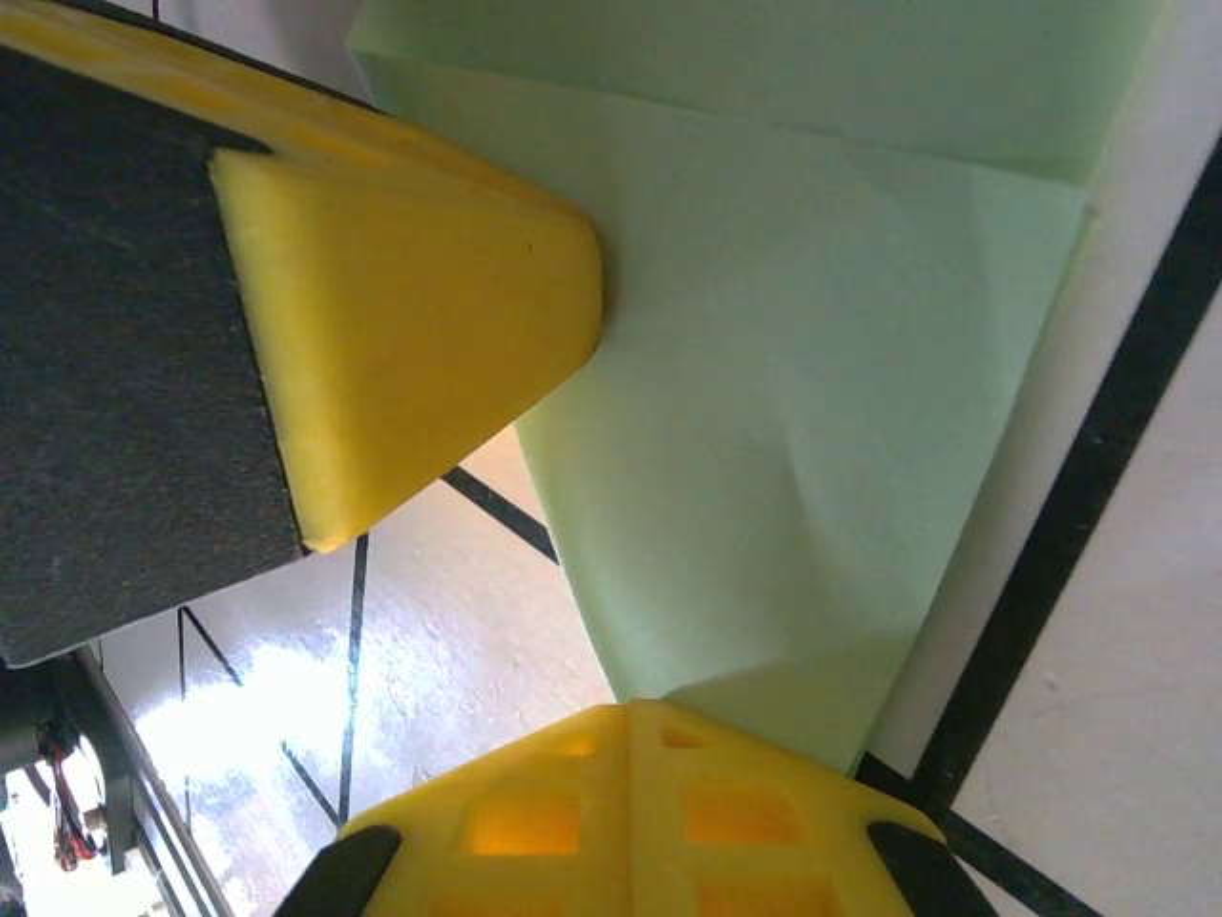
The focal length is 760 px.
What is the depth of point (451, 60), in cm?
9.7
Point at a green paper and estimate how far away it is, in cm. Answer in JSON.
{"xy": [757, 469], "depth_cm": 7.6}
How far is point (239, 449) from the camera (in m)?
0.064
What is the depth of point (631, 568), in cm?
9.0
